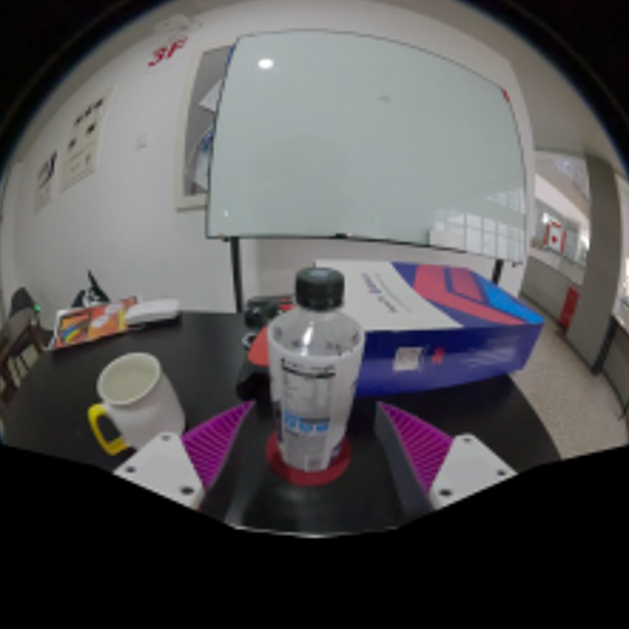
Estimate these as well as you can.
> Please report how much more distance separates the camera from the spot at pixel (143, 166) than from the spot at pixel (402, 317). (Unit: cm) Leave out the unit.
59
> how much further is the spot at pixel (345, 436) than the spot at pixel (357, 328) from the cam
(Unit: cm) Leave out the unit.
9
> how far away is the spot at pixel (388, 169) from the camera in this shot
(Unit: cm) Leave out the unit.
65
> how far between the spot at pixel (388, 169) and the spot at pixel (357, 328)
(Unit: cm) Leave out the unit.
69
> Along the viewing direction, how far away is the spot at pixel (280, 388), in cm? Leave out the unit.
16
> Along the viewing direction, how far away is the spot at pixel (476, 482), in cm? Leave out the unit.
6
> Estimate the real-world distance between the spot at pixel (402, 317) and the spot at pixel (476, 482). (Unit: cm) Leave out the unit.
28
